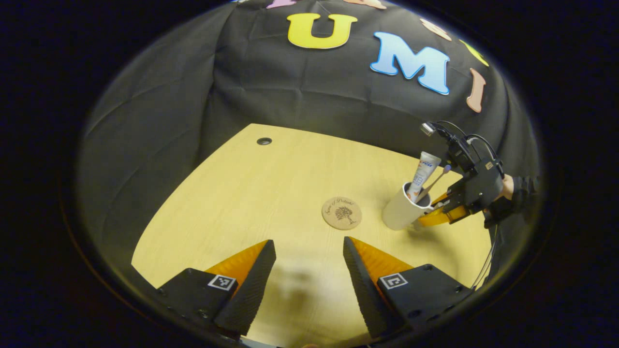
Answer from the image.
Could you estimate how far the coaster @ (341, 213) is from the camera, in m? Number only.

0.372

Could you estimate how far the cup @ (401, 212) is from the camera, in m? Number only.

0.301

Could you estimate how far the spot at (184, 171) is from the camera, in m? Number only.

0.715

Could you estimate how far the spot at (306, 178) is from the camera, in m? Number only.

0.459

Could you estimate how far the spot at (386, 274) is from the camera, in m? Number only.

0.075

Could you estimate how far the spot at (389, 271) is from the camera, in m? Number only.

0.078

